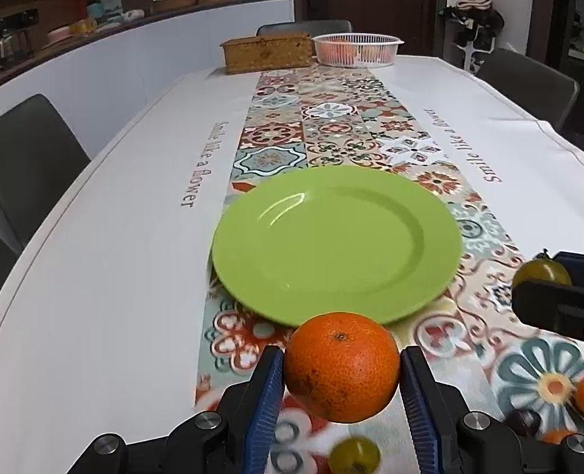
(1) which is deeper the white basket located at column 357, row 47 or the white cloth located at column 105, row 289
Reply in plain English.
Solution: The white basket is farther.
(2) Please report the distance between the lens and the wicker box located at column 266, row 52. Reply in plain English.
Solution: The wicker box located at column 266, row 52 sits about 908 mm away.
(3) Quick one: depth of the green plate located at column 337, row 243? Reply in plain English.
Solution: I'd say 313 mm.
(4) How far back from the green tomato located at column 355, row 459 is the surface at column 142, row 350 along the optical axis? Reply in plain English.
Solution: About 98 mm further away.
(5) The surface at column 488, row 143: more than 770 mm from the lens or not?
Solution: No.
